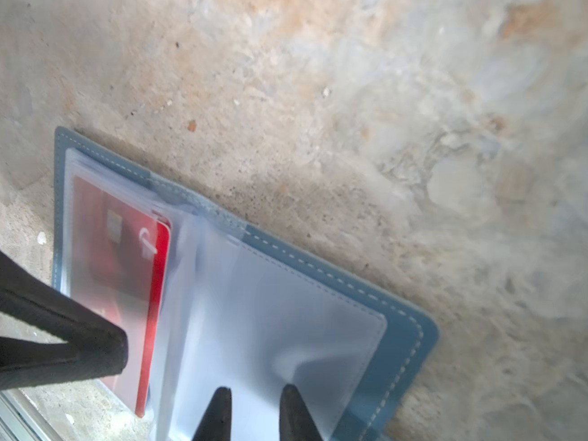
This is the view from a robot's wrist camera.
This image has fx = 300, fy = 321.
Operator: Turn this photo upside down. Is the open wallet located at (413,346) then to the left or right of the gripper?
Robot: Left
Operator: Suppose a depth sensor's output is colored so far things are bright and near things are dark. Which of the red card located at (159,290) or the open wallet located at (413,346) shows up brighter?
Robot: The red card
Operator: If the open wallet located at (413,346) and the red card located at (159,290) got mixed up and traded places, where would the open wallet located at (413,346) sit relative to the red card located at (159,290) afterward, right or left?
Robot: Left
